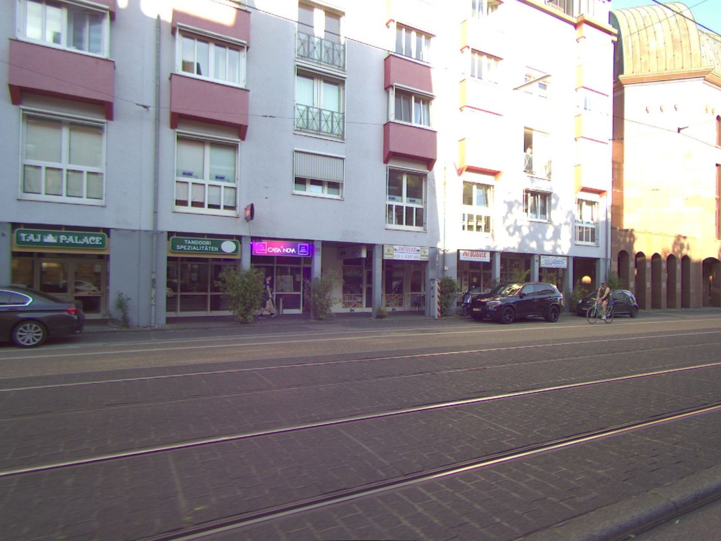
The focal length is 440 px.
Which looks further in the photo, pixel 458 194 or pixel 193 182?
pixel 458 194

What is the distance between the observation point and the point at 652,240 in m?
28.8

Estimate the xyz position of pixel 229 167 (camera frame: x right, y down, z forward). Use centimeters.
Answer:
(-479, -360, 1633)

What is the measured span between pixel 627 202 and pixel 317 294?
26.7m

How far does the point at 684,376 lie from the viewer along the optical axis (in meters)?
6.65

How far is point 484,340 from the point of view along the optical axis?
34.7 feet

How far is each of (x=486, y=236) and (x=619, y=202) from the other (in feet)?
55.9

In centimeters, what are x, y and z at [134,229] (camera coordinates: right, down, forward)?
(-736, -129, 1465)

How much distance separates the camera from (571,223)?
983 inches

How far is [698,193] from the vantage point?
31.6 metres

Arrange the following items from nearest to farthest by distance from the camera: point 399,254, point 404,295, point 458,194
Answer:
point 399,254 → point 458,194 → point 404,295

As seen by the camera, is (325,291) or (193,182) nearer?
(193,182)

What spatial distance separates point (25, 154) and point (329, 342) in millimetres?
10856

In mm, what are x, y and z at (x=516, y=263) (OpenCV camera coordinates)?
(9606, -449, 27108)

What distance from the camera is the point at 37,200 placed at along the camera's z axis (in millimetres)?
13431

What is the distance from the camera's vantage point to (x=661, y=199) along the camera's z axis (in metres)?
31.6

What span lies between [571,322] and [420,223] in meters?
7.51

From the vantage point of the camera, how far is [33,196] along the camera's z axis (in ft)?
44.5

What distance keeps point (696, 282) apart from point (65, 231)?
44.6 metres

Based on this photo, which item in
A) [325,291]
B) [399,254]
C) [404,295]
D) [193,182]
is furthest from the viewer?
[404,295]

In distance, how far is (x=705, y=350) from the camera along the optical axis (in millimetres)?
9123

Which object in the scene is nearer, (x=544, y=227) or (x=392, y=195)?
(x=392, y=195)

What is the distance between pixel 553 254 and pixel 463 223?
6.45 m
